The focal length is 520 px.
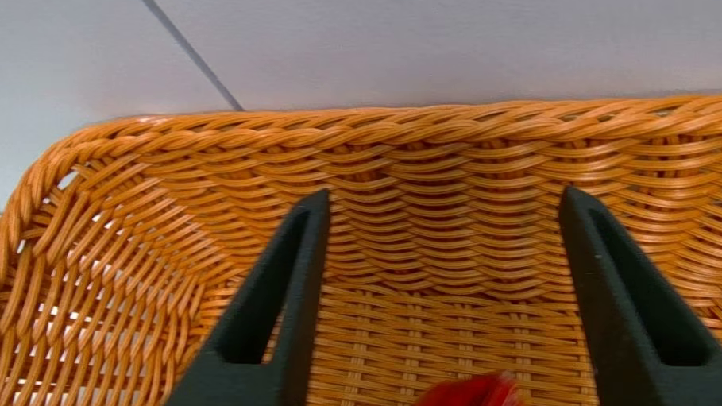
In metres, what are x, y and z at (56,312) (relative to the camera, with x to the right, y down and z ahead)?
(-0.112, 0.041, 0.196)

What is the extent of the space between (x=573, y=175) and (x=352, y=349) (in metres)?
0.116

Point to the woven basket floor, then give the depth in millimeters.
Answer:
[426,271], 209 millimeters

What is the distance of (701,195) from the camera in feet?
0.497

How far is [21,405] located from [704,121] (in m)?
0.235

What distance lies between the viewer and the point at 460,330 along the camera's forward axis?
206mm

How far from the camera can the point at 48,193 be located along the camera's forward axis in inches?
7.86

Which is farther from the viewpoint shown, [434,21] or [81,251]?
[81,251]

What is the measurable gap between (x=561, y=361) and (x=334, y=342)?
94mm

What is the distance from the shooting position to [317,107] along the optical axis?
0.182m

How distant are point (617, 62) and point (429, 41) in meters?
0.054

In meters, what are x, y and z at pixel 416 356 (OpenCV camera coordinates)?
(0.023, 0.063, 0.207)

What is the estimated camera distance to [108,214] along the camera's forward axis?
0.212 metres

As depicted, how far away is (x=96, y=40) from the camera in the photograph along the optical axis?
16.8cm

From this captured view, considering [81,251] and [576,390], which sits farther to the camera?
[81,251]

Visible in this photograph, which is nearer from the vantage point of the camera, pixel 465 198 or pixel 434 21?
pixel 434 21

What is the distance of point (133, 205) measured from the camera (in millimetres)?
213

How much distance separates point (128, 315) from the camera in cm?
21.7
